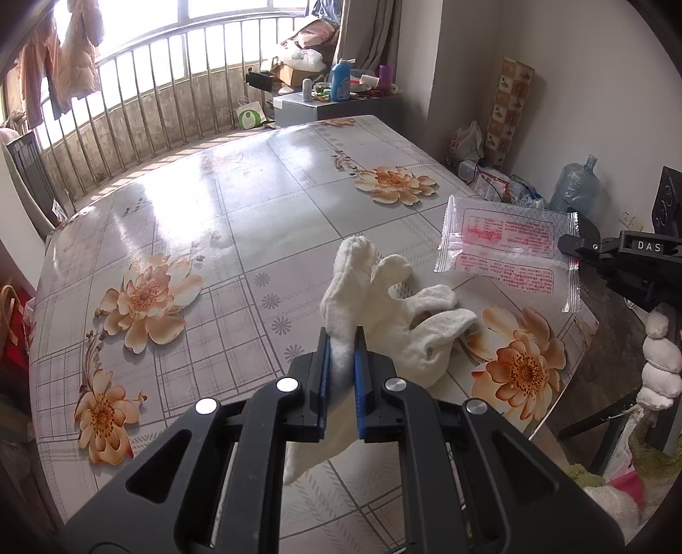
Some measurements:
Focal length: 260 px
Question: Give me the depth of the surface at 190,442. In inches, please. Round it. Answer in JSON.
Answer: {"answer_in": 2}

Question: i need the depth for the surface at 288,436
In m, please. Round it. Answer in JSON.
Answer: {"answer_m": 0.06}

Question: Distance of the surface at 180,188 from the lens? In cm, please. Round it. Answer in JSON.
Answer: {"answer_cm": 31}

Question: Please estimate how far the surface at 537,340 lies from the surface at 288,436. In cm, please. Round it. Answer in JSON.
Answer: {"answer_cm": 21}

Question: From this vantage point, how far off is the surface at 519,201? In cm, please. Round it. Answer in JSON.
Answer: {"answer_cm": 110}

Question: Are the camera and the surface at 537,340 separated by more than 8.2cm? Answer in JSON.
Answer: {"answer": true}

